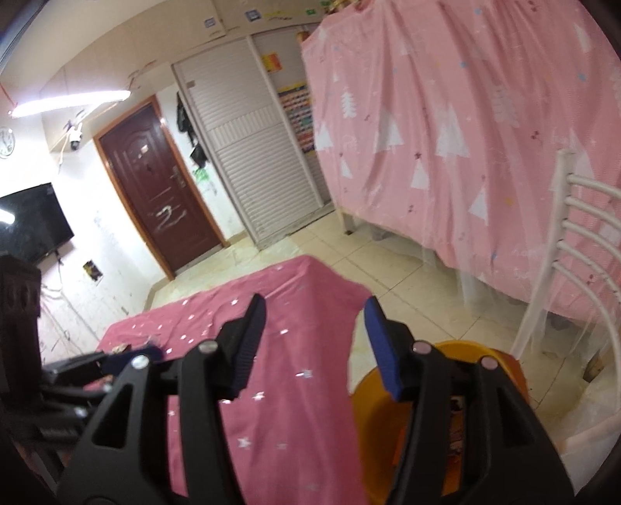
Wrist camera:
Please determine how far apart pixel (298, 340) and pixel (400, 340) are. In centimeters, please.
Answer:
approx. 17.8 cm
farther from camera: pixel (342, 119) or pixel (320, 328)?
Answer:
pixel (342, 119)
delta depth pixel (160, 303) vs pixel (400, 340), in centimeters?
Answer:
approx. 209.6 cm
